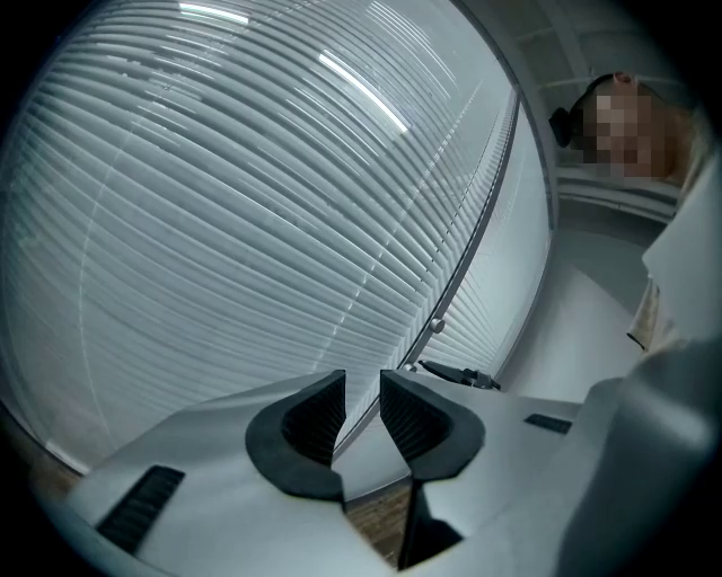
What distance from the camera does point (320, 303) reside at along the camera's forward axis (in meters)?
0.234

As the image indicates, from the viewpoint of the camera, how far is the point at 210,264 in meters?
0.152

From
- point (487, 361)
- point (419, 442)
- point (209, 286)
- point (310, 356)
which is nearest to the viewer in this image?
point (419, 442)

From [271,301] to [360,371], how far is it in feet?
0.690

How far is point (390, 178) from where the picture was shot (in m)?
0.226

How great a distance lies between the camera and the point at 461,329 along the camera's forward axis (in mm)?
452

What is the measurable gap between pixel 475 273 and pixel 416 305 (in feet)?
0.732

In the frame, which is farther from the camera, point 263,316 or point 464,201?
point 464,201

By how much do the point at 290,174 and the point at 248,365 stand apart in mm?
258

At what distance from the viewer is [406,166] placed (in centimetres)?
23.2

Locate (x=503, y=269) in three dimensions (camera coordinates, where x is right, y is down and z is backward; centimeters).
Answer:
(51.1, -6.8, -51.1)

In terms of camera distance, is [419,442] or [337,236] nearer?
[419,442]

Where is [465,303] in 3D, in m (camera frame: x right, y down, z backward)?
(0.279, 0.041, -0.420)

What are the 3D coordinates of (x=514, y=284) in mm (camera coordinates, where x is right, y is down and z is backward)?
(700, -19, -628)

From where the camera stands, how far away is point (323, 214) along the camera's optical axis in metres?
0.200

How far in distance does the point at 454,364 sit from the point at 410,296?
0.375 m

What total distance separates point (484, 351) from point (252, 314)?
2.780 feet

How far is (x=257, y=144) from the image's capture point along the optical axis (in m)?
0.137

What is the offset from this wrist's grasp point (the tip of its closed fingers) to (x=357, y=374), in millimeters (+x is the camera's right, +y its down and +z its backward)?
(-18, 112, -196)

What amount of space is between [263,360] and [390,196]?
30.5cm

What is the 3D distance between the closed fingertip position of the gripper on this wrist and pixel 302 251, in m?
0.158

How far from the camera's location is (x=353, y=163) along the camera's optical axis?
196 millimetres

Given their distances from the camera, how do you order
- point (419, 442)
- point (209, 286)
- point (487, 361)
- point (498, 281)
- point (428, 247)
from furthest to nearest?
1. point (487, 361)
2. point (498, 281)
3. point (428, 247)
4. point (209, 286)
5. point (419, 442)

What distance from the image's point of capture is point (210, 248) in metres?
0.148

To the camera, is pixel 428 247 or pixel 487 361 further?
pixel 487 361

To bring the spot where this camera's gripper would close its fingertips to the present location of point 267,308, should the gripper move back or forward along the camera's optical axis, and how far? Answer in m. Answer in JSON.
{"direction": "forward", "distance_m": 0.090}

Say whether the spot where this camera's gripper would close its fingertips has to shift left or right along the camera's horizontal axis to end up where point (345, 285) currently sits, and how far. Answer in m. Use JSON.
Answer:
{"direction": "left", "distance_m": 0.032}
